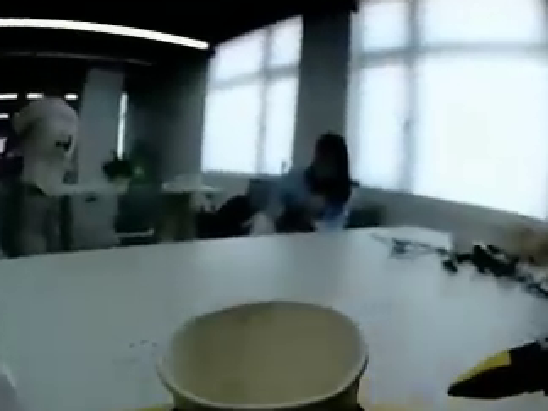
**Which object lies further away from the lens, the point at (16,188) or the white table at (102,296)?**
The point at (16,188) is deeper.

**how far away is the point at (411,200) from the camera in this shot**
Estimated at 8.4 feet.

**the point at (105,219) vs the point at (501,183), which is further away**
The point at (105,219) is more distant.

**What's the spatial distance between the white table at (102,296) and the point at (16,188)?**
Around 6.4 feet, point to point.

**The point at (44,310) — depth?**
Somewhere near 1.6 feet.

**Is the point at (156,284) less than 4 feet out from the lens? True or false?**
True.

**How far does the point at (288,178) lie from the point of view of this shot?**
About 7.1 feet.

